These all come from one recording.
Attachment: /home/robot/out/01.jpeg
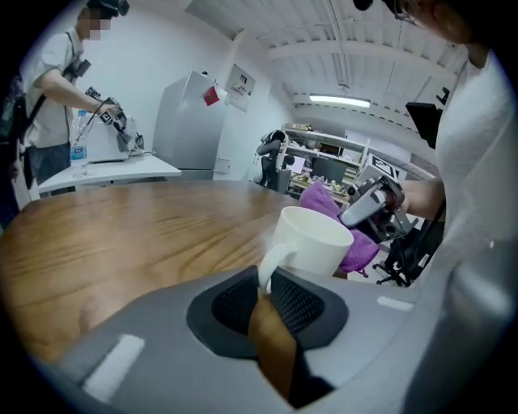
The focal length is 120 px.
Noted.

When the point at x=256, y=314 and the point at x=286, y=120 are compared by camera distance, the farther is the point at x=286, y=120.
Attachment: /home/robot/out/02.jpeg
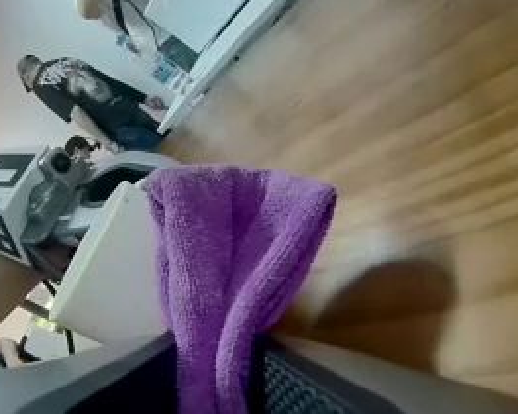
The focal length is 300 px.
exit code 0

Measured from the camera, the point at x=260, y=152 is 26 centimeters away.
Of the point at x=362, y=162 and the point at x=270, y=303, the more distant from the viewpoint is the point at x=362, y=162.
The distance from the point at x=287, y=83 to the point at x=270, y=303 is 26 centimeters.
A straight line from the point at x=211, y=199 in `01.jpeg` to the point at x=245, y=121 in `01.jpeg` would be 196 centimeters long.
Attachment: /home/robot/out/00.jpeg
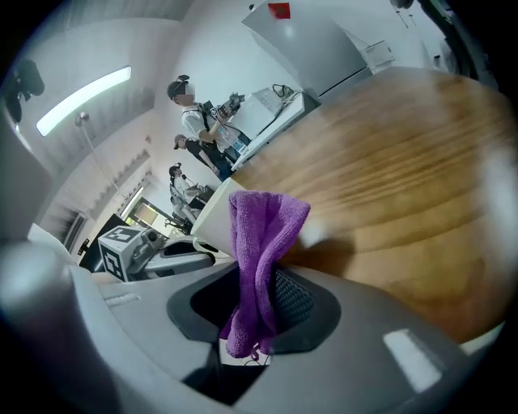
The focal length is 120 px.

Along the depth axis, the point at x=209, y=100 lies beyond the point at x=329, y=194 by 134 centimeters.
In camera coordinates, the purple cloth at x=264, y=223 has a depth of 11 centimeters.
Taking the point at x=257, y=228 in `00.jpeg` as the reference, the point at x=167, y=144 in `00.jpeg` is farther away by 234 centimeters.
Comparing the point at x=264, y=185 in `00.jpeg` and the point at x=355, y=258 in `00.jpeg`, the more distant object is the point at x=264, y=185 in `00.jpeg`.
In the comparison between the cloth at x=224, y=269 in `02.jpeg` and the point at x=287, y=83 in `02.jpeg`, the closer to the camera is the cloth at x=224, y=269 in `02.jpeg`.
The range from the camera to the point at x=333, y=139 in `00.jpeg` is 19 centimeters.
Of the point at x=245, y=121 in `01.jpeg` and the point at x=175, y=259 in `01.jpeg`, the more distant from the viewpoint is the point at x=245, y=121 in `01.jpeg`.
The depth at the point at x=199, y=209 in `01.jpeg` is 28 centimeters.
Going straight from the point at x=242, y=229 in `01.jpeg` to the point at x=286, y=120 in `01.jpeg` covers 361 centimeters.
